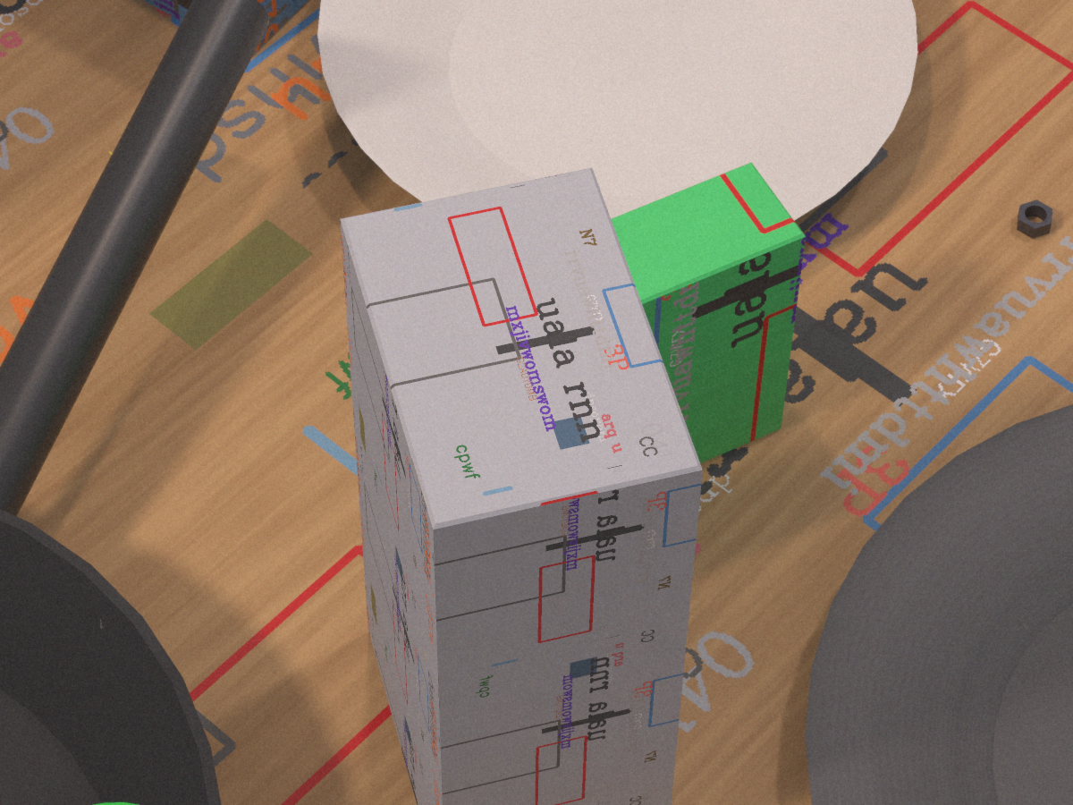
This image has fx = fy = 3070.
From the viewpoint of this photo, the nut at pixel column 1037, row 212 is 0.91 meters away.
Measured from the camera, the spot at column 21, row 585 is 0.79 meters away.
distance from the spot at column 957, row 196 to the box at pixel column 519, row 497 is roughly 0.32 meters
Between the spot at column 957, row 196 and the box at pixel column 519, row 497, the one more in the foreground is the box at pixel column 519, row 497.
Of the spot at column 727, row 38 and the spot at column 624, row 247, the lower depth value goes to the spot at column 624, row 247.
The picture puts the spot at column 369, row 606 at a depth of 0.81 meters.
The estimated depth of the spot at column 958, row 101 from the camera is 0.94 meters.
